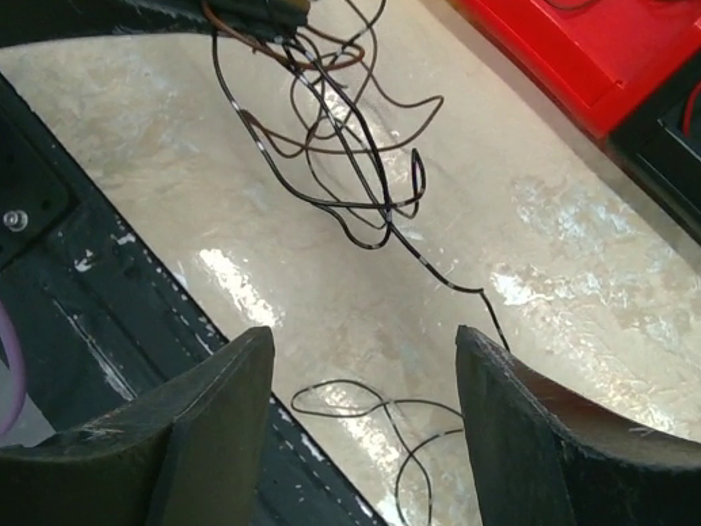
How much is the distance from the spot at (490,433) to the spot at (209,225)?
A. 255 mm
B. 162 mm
A
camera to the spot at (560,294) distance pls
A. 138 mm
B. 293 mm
B
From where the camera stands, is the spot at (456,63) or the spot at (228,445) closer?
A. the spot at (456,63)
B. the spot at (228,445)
B
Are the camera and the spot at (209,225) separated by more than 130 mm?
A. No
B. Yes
B
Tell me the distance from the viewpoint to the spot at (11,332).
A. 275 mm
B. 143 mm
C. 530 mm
A
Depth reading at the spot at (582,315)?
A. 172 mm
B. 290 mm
B
